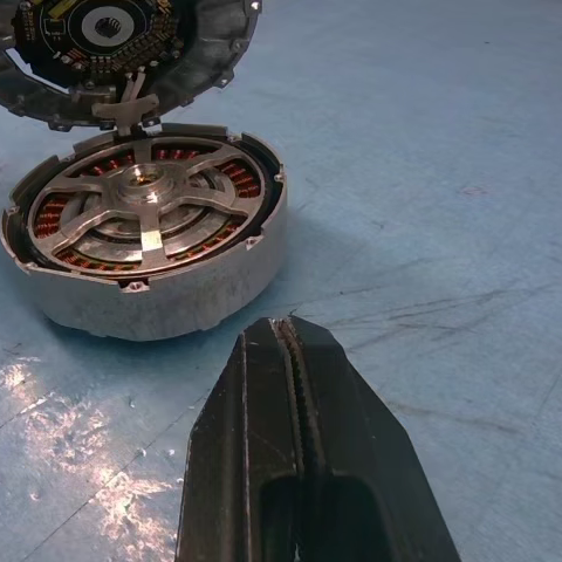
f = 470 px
Query: How much is the width of the round grey metal motor housing at pixel (145, 237), in inches?
Result: 3.3
Query: Estimate the true distance between the round grey metal motor housing at pixel (145, 237) and the lid at pixel (68, 63). Measure in inches.
Result: 2.9
